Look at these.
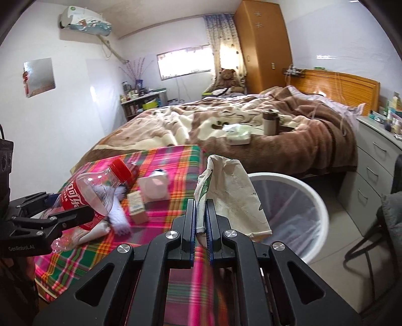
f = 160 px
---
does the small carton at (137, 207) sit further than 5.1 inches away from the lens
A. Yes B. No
A

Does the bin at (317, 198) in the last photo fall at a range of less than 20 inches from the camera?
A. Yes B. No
A

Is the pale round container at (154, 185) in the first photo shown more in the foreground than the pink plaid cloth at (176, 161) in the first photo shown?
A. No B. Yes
B

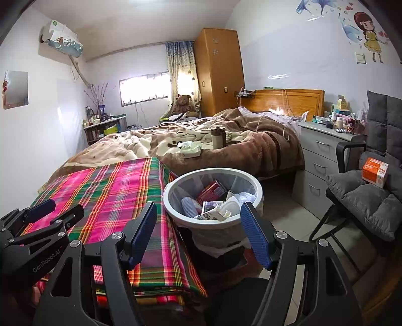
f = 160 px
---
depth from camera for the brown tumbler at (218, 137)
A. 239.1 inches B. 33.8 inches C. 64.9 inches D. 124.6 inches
B

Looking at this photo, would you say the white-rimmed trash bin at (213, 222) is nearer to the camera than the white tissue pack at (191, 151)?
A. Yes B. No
A

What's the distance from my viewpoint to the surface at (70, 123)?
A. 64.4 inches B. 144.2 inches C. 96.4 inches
A

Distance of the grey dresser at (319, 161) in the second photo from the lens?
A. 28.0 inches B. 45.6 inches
A

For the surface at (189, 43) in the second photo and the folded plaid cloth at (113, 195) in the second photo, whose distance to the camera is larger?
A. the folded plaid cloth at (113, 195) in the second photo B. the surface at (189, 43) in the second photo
B

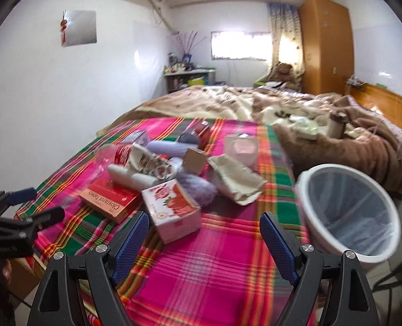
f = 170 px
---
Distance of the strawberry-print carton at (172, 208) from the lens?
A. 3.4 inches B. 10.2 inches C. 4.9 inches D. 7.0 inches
D

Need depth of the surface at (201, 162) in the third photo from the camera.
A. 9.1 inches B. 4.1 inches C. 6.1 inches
A

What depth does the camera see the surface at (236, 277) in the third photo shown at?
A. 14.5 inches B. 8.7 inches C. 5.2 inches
C

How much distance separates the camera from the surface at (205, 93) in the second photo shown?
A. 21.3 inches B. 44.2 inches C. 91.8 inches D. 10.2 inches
C

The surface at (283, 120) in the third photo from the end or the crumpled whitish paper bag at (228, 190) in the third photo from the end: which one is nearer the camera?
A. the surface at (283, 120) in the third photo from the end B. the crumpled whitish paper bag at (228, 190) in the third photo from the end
B

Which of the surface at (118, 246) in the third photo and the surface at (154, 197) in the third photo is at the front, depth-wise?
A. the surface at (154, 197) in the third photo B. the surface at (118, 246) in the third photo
B

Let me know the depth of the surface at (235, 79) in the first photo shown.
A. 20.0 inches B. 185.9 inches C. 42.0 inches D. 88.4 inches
D

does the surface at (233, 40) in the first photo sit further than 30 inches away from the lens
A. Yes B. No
A

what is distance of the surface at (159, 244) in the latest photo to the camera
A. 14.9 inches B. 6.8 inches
B

